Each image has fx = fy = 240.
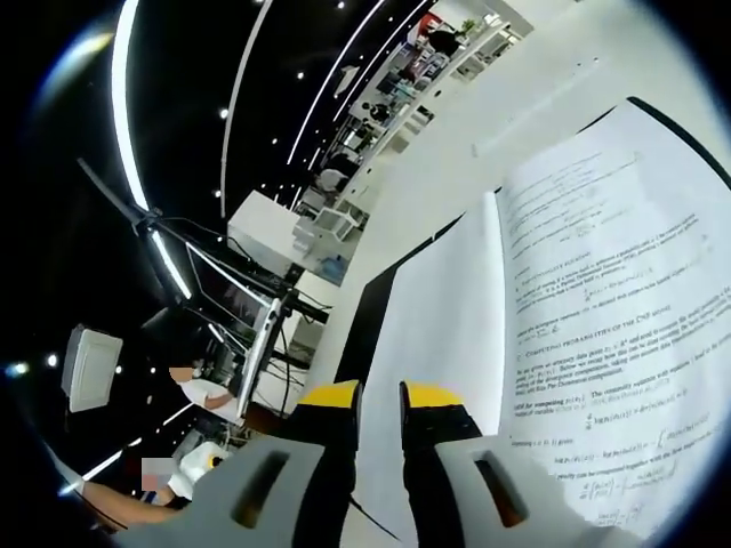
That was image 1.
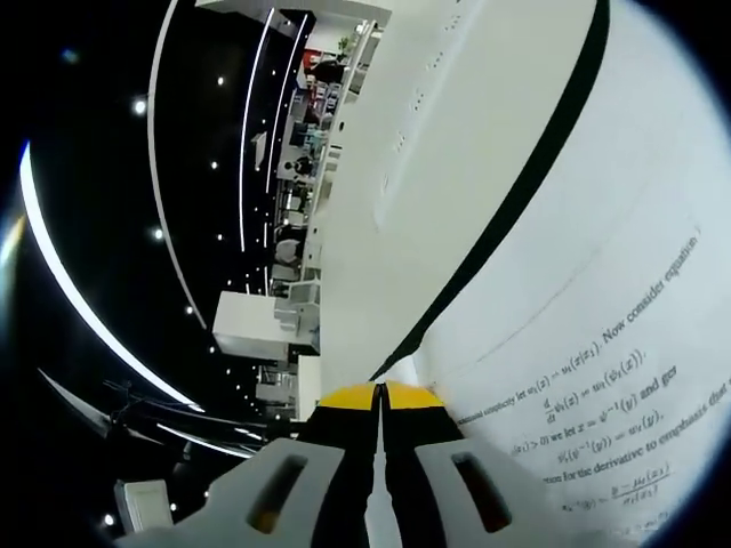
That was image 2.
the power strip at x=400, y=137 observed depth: 196 mm
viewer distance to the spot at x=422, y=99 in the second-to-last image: 1754 mm
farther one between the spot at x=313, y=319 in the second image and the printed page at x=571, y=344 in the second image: the spot at x=313, y=319 in the second image
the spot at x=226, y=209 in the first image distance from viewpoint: 3779 mm
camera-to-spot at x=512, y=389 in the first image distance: 107 mm
